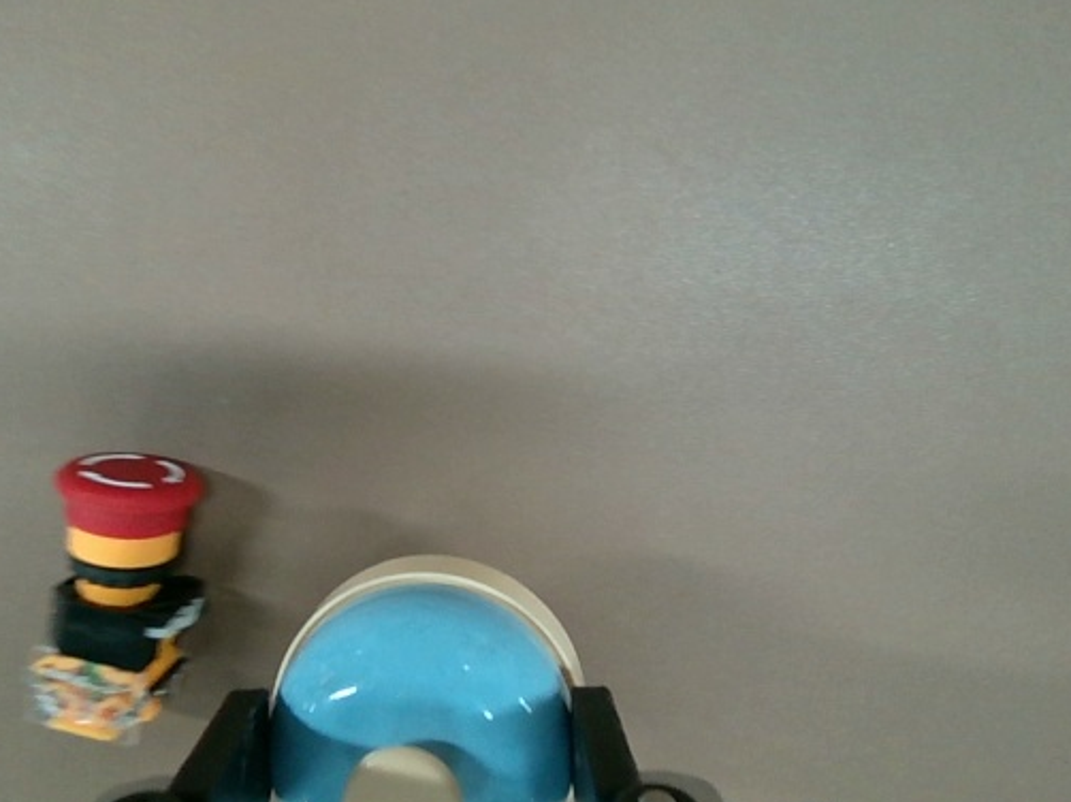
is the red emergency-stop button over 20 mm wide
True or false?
True
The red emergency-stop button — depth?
Around 219 mm
